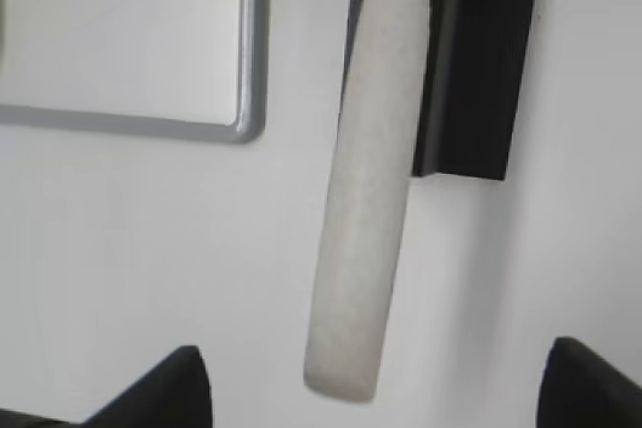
the handle at 359,215 lateral offset from jaws: 0.3 cm to the left.
sideways alignment to the black stand at 477,88: 4.6 cm to the right.
TCP to the handle at 359,215 along tool axis: 2.8 cm.
vertical aim offset for the black stand at 477,88, gripper frame: 3.7 cm up.
